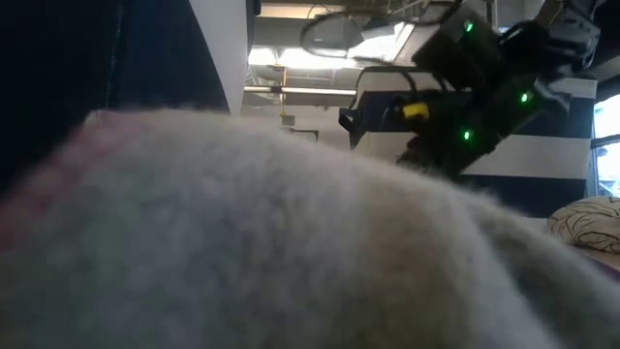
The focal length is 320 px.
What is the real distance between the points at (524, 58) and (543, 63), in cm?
2.1
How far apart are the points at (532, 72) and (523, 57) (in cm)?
1.8
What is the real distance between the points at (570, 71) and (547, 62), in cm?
2.6
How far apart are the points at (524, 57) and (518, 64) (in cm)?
0.9
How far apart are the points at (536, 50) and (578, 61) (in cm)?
4.3
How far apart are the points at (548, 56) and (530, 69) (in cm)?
1.9
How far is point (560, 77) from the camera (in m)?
0.31
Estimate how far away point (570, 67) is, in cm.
30.9
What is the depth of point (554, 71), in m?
0.31
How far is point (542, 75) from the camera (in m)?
0.32
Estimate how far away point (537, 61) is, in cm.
31.2
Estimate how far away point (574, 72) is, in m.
0.31
